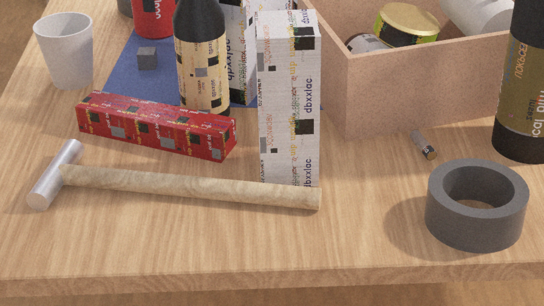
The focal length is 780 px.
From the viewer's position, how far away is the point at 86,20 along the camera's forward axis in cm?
111.7

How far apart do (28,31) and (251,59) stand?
6.388 feet

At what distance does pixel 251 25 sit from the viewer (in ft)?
3.362

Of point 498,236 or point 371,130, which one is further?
point 371,130

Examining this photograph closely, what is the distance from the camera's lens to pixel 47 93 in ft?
3.656

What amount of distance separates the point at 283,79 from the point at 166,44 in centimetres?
44.2

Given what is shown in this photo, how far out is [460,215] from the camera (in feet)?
2.635

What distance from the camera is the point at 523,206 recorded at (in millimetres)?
810

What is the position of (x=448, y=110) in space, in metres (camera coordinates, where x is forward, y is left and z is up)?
(1.015, -0.230, 0.055)

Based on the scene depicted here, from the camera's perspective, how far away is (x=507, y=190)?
856mm

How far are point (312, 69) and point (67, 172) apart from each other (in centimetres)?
31.7

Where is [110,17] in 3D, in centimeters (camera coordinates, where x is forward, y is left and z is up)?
(132.0, 27.4, 22.9)

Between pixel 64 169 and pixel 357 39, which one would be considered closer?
pixel 64 169

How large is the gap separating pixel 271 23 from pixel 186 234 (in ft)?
0.811

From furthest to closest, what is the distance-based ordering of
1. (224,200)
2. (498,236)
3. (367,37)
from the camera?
(367,37) → (224,200) → (498,236)

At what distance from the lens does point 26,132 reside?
1032mm

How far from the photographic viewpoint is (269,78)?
836mm
